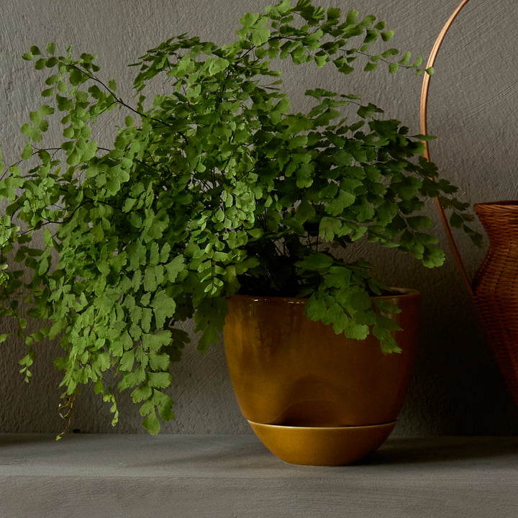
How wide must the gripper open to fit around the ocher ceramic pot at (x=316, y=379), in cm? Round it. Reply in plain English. The ocher ceramic pot at (x=316, y=379) measures 17 centimeters across.
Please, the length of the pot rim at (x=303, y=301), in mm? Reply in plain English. The true length of the pot rim at (x=303, y=301), not its pixel size, is 175 millimeters.
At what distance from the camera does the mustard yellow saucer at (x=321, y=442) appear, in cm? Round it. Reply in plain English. From the viewpoint of this photo, the mustard yellow saucer at (x=321, y=442) is 92 centimeters away.
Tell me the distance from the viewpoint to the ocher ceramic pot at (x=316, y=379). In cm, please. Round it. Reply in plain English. From where the picture was taken, the ocher ceramic pot at (x=316, y=379) is about 92 centimeters away.
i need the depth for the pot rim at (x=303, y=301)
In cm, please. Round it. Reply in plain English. The pot rim at (x=303, y=301) lies at roughly 91 centimeters from the camera.
